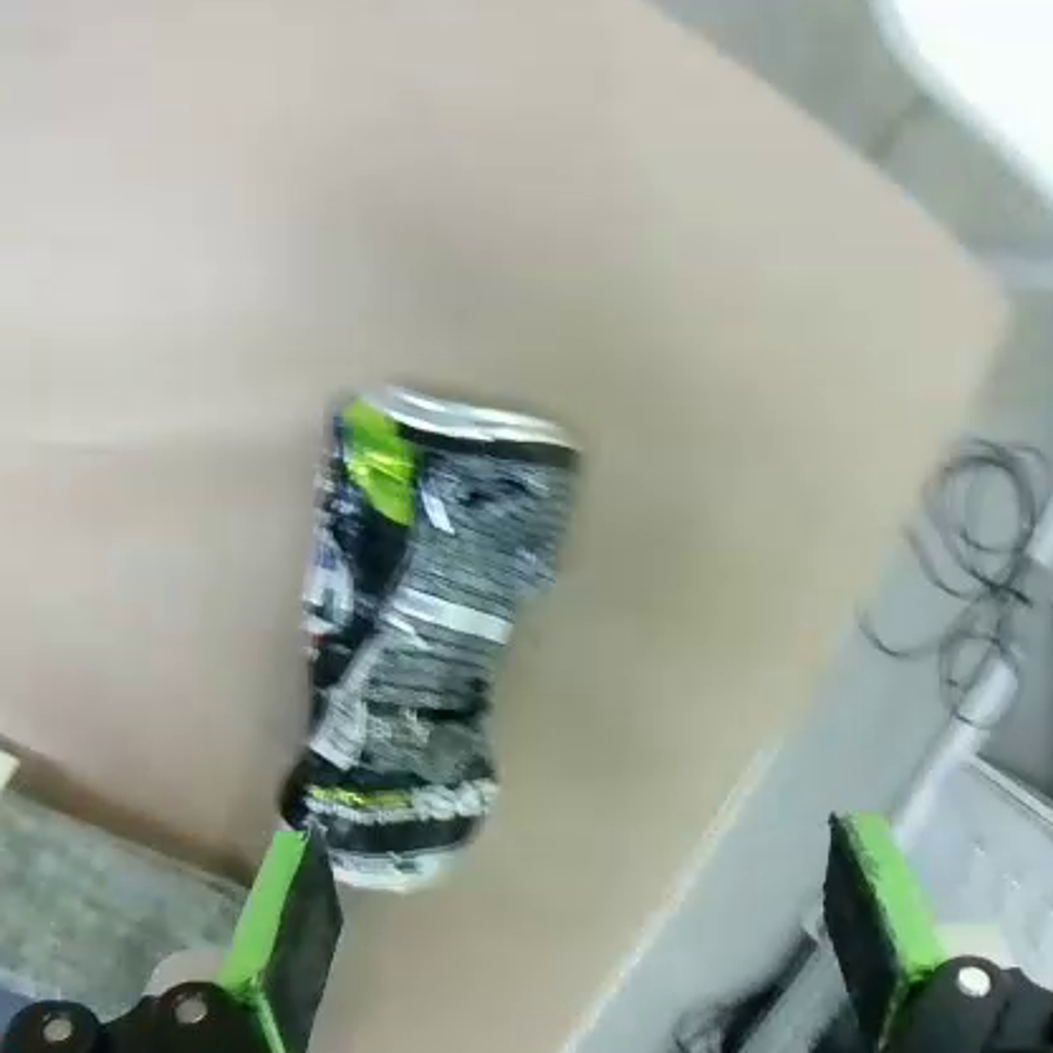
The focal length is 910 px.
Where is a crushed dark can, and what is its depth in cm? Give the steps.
Location: (445, 498)
Endpoints: (356, 884), (464, 406)
Span in pixels = √((464 − 356)² + (884 − 406)²) = 490 px
Real span ≈ 12.4 cm
Depth = focal length × real span / span in pixels = 910 × 12.4 / 490 = 23.0 cm
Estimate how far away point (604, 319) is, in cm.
25.3
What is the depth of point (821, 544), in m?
0.288
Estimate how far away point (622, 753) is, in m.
0.294
